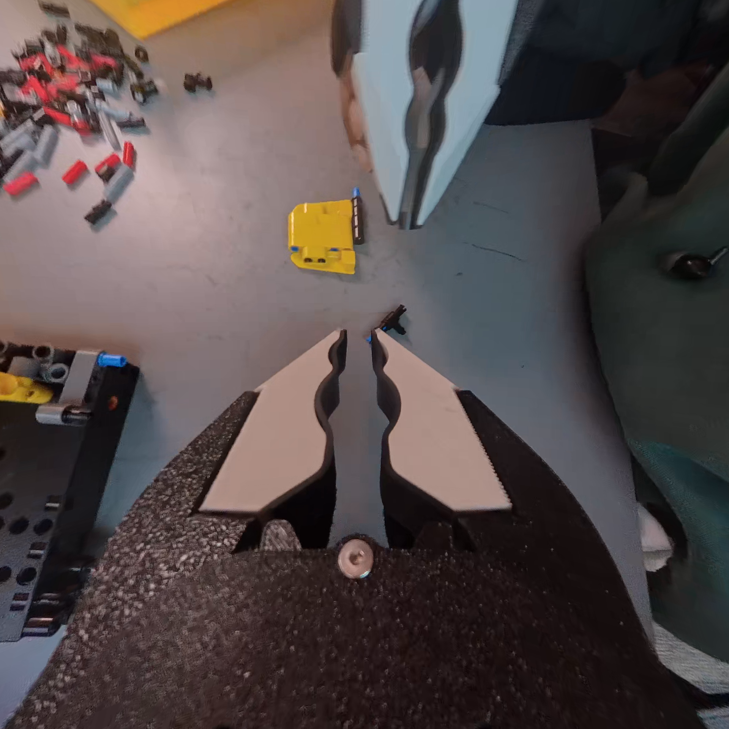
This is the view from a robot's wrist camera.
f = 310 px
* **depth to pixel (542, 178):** 0.24 m
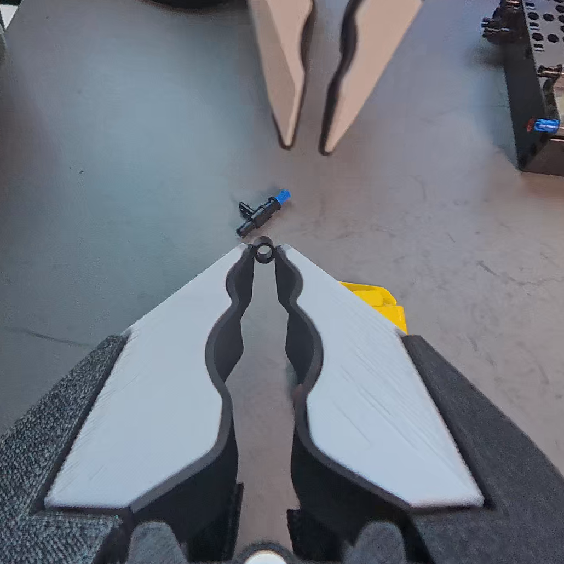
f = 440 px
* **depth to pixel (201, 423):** 0.07 m
